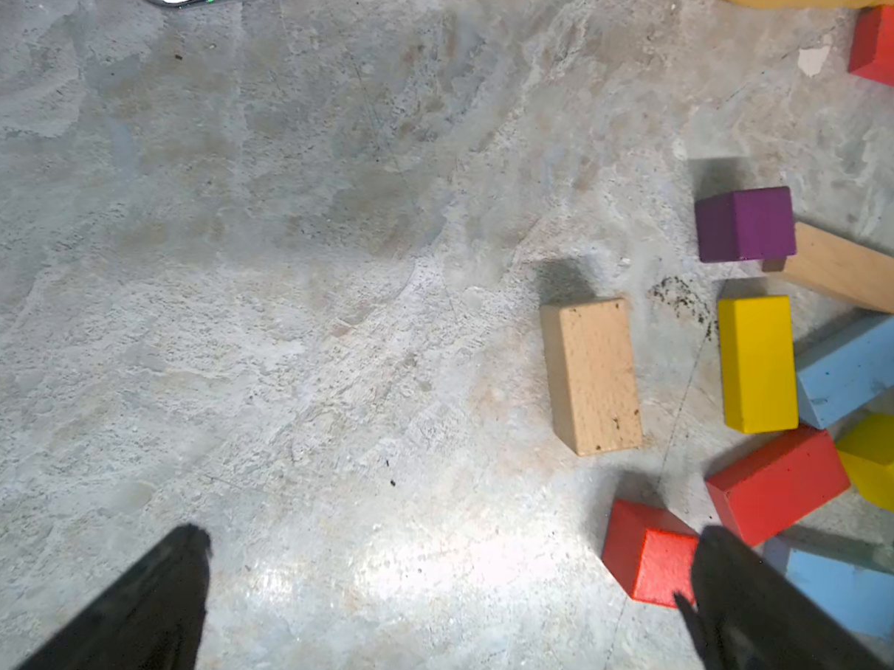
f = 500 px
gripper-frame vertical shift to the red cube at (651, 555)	111 millimeters down
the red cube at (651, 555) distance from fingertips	158 millimeters
